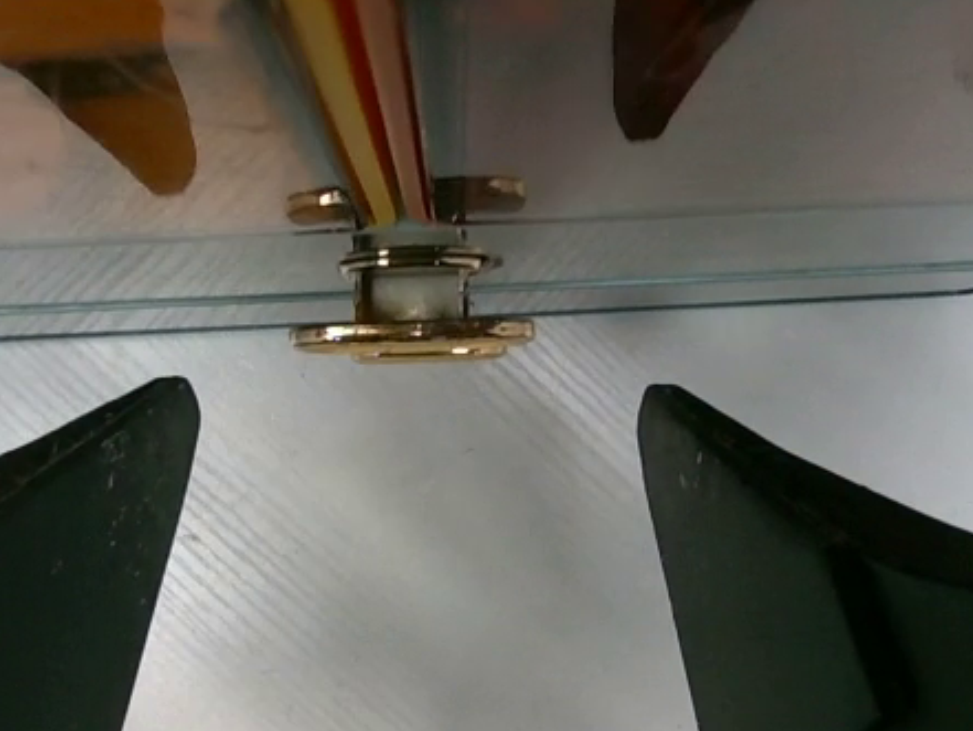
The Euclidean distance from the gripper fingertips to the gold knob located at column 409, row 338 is 16 millimetres.
